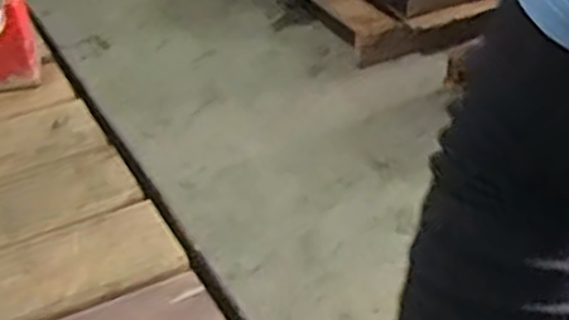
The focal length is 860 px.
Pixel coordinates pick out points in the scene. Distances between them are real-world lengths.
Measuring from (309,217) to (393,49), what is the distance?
2.369 ft

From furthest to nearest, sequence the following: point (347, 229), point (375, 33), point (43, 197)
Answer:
point (375, 33) > point (347, 229) > point (43, 197)

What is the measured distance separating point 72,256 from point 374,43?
174.5 centimetres

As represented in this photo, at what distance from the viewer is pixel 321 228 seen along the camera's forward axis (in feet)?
5.833

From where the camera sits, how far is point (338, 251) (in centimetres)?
171.7

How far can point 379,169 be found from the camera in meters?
1.953

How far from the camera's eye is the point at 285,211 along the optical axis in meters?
1.824

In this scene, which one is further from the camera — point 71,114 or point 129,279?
point 71,114

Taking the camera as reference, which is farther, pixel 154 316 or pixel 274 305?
pixel 274 305

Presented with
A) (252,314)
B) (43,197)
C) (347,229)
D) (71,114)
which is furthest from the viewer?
(347,229)

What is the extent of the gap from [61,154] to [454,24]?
167.3cm

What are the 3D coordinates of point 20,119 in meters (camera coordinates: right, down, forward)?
(-0.276, -0.043, 0.895)

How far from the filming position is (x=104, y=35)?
8.015ft

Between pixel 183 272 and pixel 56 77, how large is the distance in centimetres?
35.5

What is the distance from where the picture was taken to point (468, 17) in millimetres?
2364

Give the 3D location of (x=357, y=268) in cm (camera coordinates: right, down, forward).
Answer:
(14.1, 21.0, 167.0)

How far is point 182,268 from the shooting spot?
719 mm

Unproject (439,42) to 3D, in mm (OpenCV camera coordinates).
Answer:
(417, -317, 2306)

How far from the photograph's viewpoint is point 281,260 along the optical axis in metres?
1.712

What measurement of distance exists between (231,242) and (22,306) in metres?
1.080

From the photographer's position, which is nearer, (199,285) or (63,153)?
(199,285)

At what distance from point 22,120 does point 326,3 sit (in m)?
1.713

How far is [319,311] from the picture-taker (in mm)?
1592
